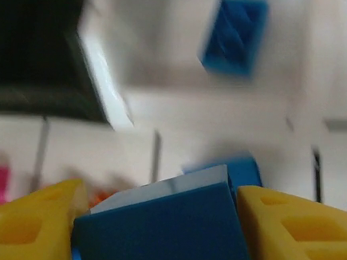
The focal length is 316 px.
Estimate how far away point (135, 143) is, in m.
0.22
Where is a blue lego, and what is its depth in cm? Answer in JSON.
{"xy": [166, 228], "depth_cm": 6.4}
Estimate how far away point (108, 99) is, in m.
0.19
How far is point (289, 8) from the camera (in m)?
0.21
